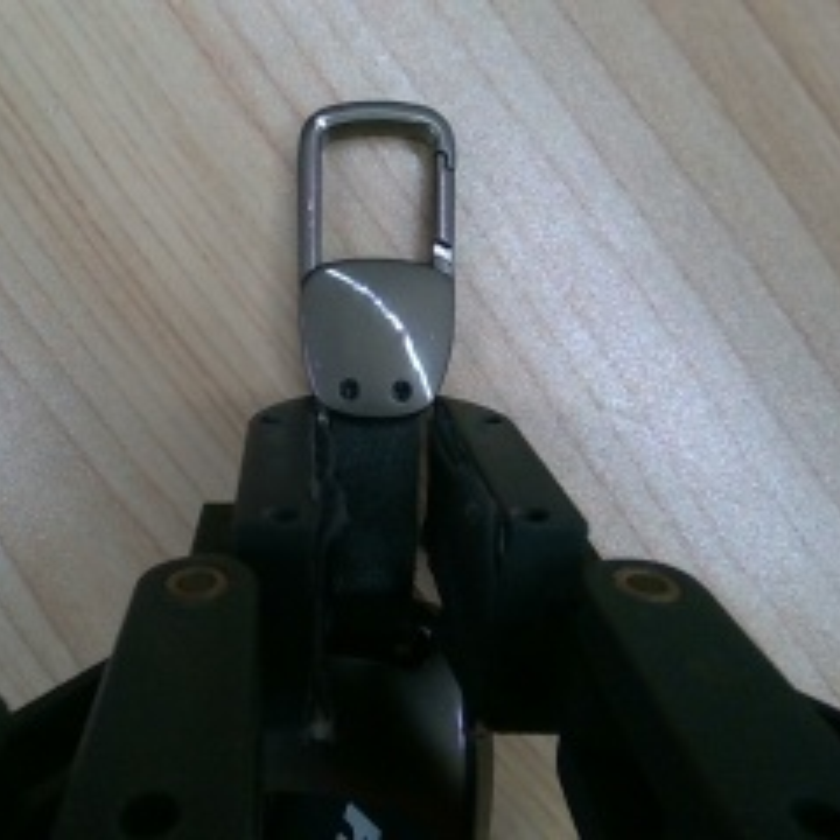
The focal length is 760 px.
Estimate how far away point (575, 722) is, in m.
0.068
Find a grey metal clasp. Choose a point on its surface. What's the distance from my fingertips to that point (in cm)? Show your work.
Where the fingertips would meet: pixel (370, 463), depth ~ 11.2 cm
Grey metal clasp: pixel (376, 302), depth ~ 8.5 cm
Ahead = object depth - fingertip depth = 8.5 - 11.2 = -2.7 cm
Right of the fingertips ~ -0.1 cm
Down from the fingertips ~ -2.0 cm
Straight-line distance = sqrt(ahead**2 + right**2 + down**2) = sqrt((-2.7)**2 + (-0.1)**2 + (-2.0)**2) = 3.4 cm
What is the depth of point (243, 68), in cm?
10.7
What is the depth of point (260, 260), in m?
0.108
